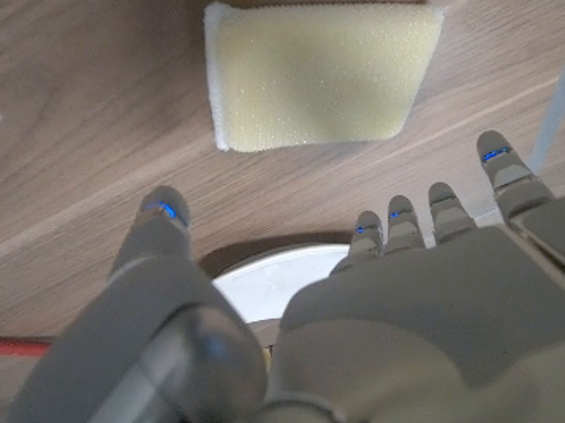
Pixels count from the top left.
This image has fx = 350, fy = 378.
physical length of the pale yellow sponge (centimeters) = 10
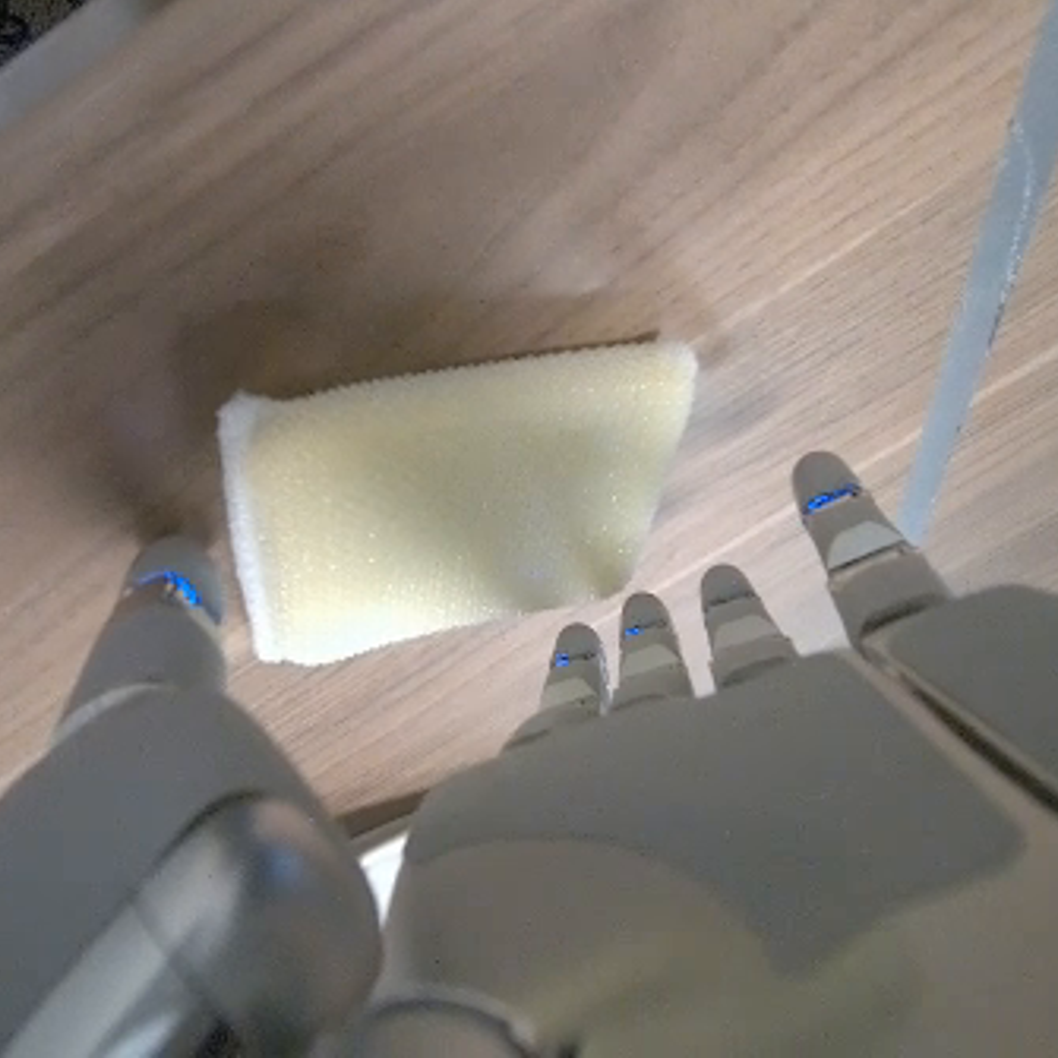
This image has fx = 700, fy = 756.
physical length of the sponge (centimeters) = 11
